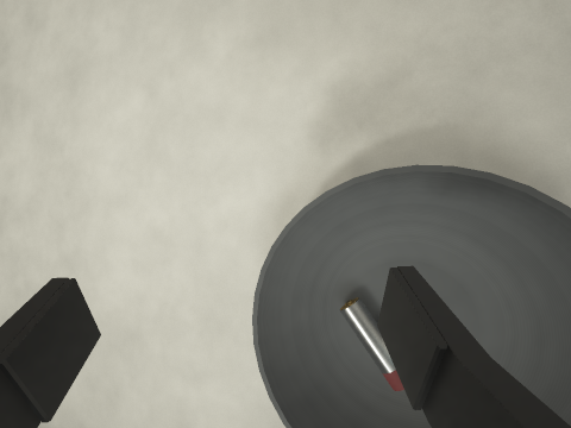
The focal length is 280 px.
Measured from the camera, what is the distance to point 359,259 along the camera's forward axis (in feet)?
0.586

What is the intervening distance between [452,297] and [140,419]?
260 millimetres

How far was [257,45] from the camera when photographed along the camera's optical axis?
21.0 centimetres

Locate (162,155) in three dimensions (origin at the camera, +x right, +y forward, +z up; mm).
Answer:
(-106, 234, 50)

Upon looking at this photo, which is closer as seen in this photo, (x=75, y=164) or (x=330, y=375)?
(x=330, y=375)

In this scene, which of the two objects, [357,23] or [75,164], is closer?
[357,23]

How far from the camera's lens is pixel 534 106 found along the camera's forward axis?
0.159 meters

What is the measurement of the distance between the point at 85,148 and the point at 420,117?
29.1 cm

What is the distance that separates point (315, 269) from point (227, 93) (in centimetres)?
14.8

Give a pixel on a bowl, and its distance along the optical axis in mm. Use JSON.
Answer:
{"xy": [483, 270], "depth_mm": 158}

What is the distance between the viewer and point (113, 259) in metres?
0.248

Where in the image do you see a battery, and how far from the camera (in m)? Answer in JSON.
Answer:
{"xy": [371, 339], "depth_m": 0.162}

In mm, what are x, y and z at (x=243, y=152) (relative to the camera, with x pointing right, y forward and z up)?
(-33, 211, 46)

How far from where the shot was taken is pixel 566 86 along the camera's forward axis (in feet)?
0.508

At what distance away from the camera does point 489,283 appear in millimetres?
158

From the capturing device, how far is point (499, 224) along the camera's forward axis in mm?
144

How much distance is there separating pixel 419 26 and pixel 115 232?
278 mm

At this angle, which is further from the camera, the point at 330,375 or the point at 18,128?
the point at 18,128

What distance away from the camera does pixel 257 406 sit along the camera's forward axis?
0.660 feet
